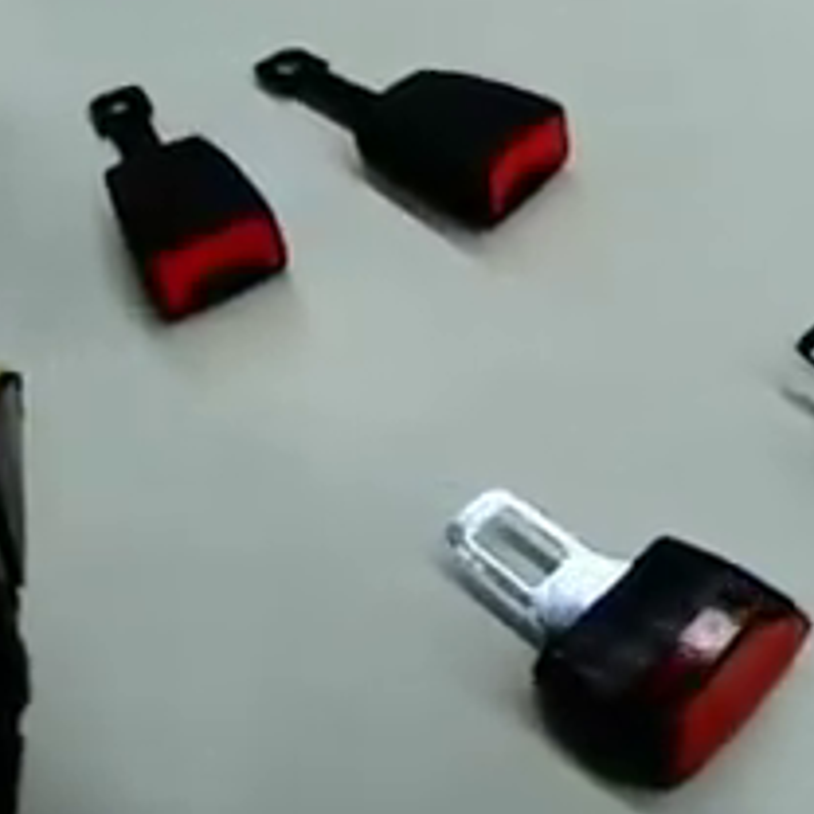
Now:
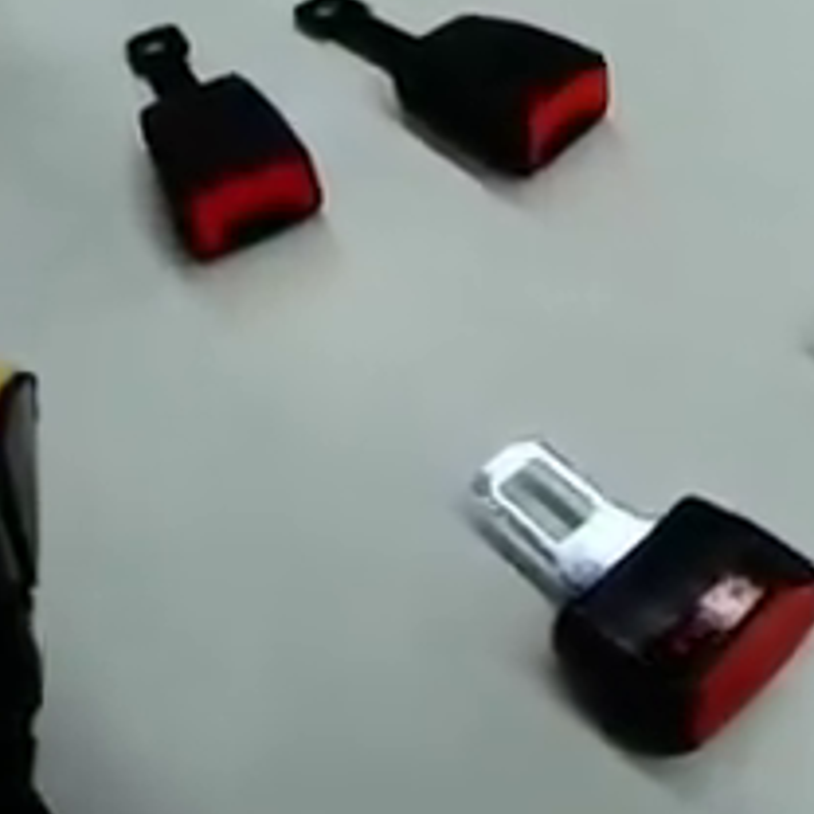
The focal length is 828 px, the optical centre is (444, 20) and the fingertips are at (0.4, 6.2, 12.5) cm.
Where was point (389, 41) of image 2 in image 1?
[349, 97]
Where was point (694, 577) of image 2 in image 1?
[672, 614]
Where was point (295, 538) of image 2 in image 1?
[271, 589]
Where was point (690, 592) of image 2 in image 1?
[668, 630]
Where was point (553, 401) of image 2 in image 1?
[520, 448]
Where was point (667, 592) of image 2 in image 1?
[644, 631]
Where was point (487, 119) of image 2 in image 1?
[447, 172]
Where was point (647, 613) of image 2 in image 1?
[626, 652]
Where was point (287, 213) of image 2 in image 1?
[252, 271]
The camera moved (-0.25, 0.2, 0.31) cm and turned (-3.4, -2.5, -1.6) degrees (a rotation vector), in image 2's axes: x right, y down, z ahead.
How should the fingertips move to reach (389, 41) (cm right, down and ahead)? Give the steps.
In image 1: (349, 97)
Lens distortion: small
Without the rotation = (349, 97) rotated by (3.4, 2.5, 1.6) degrees = (384, 45)
Parallax in x = 384 - 389 = -5 px, too small to triangulate
Estimated depth: about 34.9 cm
Right of the camera = (x - centre x) * depth / focal length = (389 - 444) * 34.9 / 828 = -2.3 cm
Down from the camera = (y - centre y) * depth / focal length = (41 - 20) * 34.9 / 828 = 0.9 cm
Offset = (right, down, depth) - fingertips = (-2.3, 0.9, 34.9) - (0.4, 6.2, 12.5) = (-2.7, -5.3, 22.4) cm
Between the fingers? no
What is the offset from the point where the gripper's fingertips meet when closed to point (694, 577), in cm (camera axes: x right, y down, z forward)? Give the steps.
In image 1: (672, 614)
Lens distortion: too large to triangulate
Estimated depth: about 13.8 cm
Right of the camera: about 5.2 cm
Down from the camera: about 11.6 cm
Offset = (right, down, depth) - fingertips = (5.2, 11.6, 13.8) - (0.4, 6.2, 12.5) = (4.8, 5.4, 1.3) cm
Between the fingers? no
